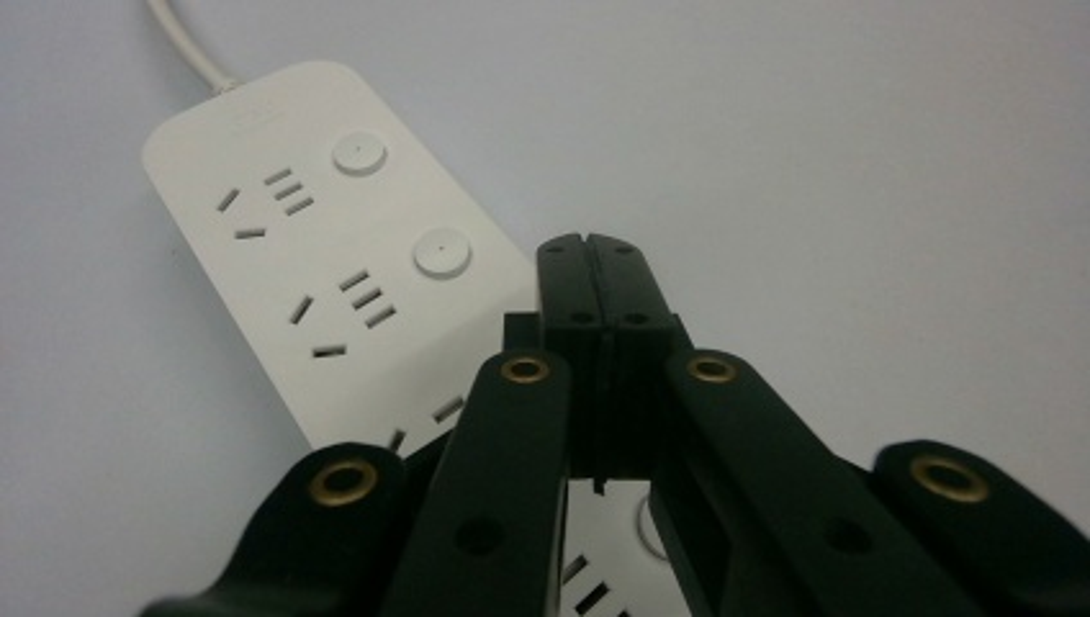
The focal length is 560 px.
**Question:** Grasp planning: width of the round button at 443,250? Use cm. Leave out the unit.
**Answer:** 1.4

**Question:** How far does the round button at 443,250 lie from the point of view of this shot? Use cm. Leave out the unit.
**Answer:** 14.4

